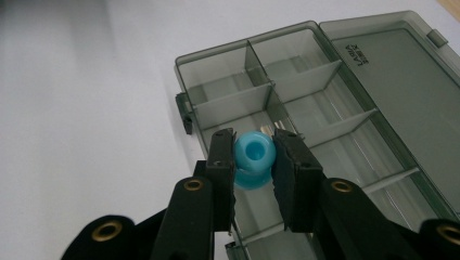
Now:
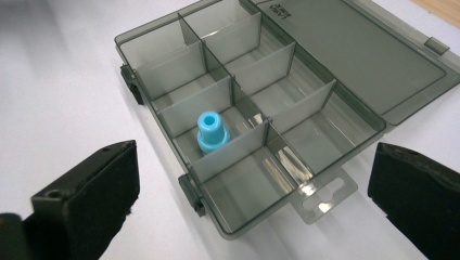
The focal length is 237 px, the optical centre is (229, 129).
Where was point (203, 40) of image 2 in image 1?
[273, 83]
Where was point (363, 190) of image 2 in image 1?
out of view
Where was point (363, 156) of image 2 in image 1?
hidden
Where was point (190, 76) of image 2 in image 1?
[245, 111]
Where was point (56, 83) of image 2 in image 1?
[101, 87]
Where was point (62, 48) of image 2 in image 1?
[111, 45]
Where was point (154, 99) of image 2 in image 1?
[203, 129]
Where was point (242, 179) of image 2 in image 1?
[287, 246]
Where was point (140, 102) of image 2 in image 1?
[189, 132]
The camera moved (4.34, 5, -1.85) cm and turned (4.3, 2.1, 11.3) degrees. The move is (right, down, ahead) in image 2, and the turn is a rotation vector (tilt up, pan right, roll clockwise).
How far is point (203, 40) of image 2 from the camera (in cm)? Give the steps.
Match in image 1: (273, 83)
Lens distortion: small
With the camera's turn undone = (273, 83) rotated by (-4.3, -2.1, -11.3) degrees = (256, 95)
Parallax in y = 95 - 40 = 55 px
Pixels from centre = 95 - 129 = -34 px
Depth = (focal length * move down - pixels from centre * move ahead) / parallax = (237 * 5 - (-34) * (-1.85)) / 55 = (1185 - 62.9) / 55 = 1122.1 / 55 = 20.4 cm
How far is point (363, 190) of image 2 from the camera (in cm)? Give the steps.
Match in image 1: out of view, so can't triangulate
Depth by eye ~ 18.0 cm
